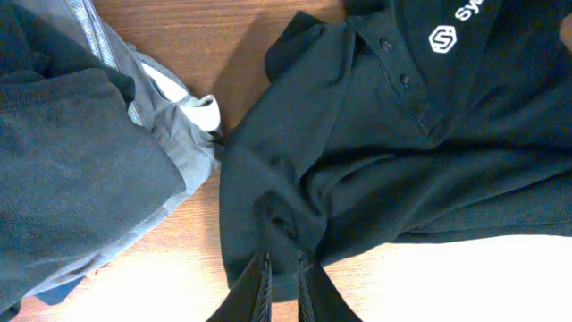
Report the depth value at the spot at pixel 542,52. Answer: 10 inches.
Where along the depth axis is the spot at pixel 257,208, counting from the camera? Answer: 10 inches.
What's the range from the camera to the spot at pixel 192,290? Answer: 12 inches.
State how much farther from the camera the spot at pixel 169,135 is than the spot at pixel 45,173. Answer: 3 inches.
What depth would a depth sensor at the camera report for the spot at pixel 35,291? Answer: 9 inches.
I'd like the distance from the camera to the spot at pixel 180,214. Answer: 12 inches.
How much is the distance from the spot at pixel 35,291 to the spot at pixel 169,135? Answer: 6 inches.
